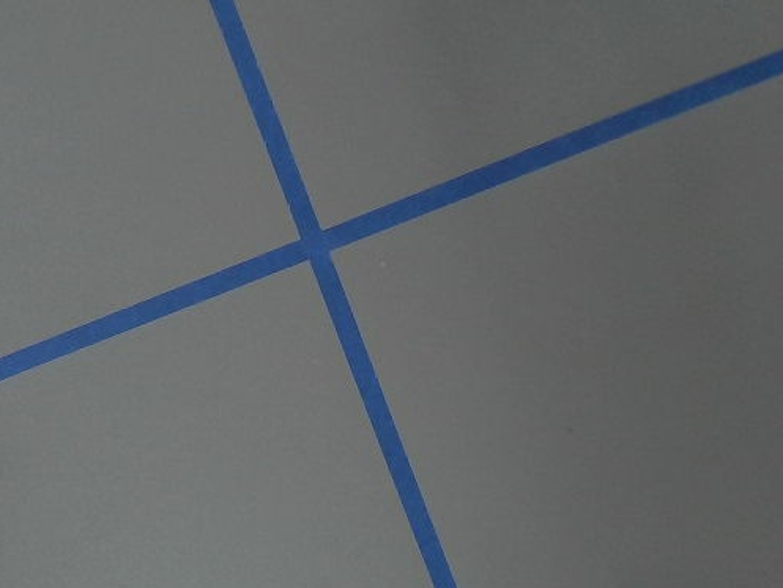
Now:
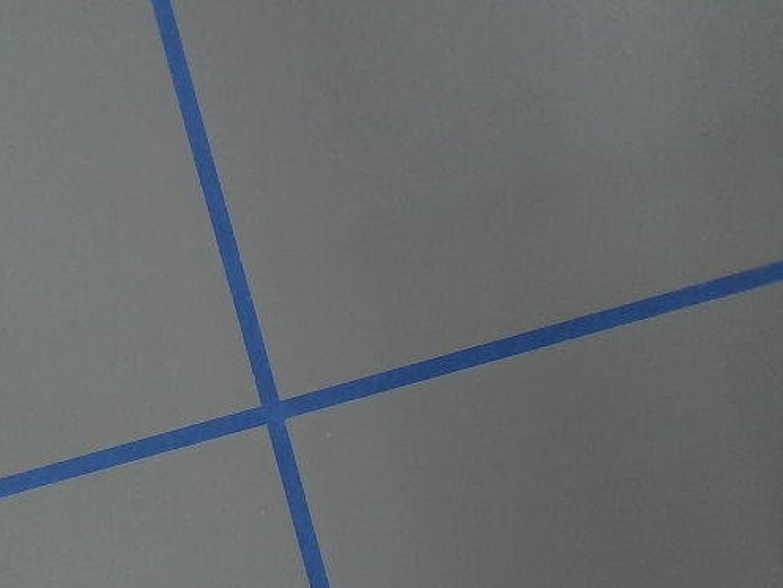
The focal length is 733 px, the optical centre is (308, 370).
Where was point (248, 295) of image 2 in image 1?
[271, 107]
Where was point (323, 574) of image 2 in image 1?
[390, 425]
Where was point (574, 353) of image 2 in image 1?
[664, 138]
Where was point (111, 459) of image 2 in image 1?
[133, 319]
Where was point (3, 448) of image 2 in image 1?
[9, 319]
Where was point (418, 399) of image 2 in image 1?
[484, 212]
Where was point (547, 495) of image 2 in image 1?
[642, 309]
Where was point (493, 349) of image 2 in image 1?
[569, 142]
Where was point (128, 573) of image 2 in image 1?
[169, 445]
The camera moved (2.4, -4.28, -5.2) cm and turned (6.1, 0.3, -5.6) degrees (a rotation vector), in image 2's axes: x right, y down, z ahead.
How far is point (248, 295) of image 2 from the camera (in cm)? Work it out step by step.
Match in image 1: (271, 107)
Lens distortion: small
Corrected for the turn = (271, 107) rotated by (-6.1, -0.3, 5.6) degrees = (290, 190)
Disparity in y = 190 - 295 = -105 px
Pixels from centre = 190 - 370 = -180 px
Depth = (focal length * move down - pixels from centre * move ahead) / disparity = (733 * (-4.28) - (-180) * (-5.2)) / (-105) = (-3137.24 - 936) / (-105) = -4073.24 / (-105) = 38.8 cm
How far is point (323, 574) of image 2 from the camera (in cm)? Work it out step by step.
Match in image 1: (390, 425)
Lens distortion: small
Corrected for the turn = (390, 425) rotated by (-6.1, -0.3, 5.6) degrees = (378, 512)
Disparity in y = 512 - 574 = -62 px
Pixels from centre = 512 - 370 = 142 px
Depth = (focal length * move down - pixels from centre * move ahead) / disparity = (733 * (-4.28) - 142 * (-5.2)) / (-62) = (-3137.24 - (-738.4)) / (-62) = -2398.84 / (-62) = 38.7 cm
